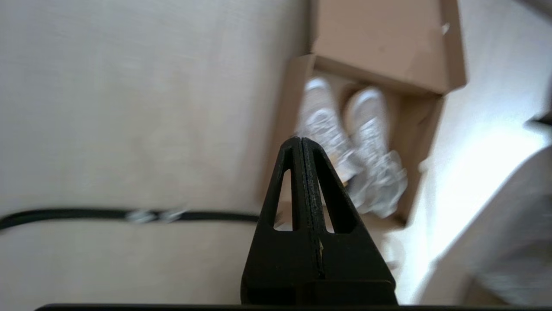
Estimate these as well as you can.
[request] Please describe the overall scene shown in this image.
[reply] The image looks down on a pale surface, where an open brown cardboard box holds a pair of light-coloured shoes and some crumpled, whitish material. A black gripper extends up from the bottom edge, and a dark cable-like strip runs in from the left. The scene is somewhat blurred, with a greyish, out-of-focus shape at the right.
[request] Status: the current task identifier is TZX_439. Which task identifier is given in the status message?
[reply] TZX_439
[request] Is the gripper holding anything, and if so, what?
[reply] Nothing is visibly held.
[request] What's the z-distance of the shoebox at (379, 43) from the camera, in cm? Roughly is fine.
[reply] roughly 56 centimetres
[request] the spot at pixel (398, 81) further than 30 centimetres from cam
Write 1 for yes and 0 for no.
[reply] 1
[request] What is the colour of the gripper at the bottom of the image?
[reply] Black.
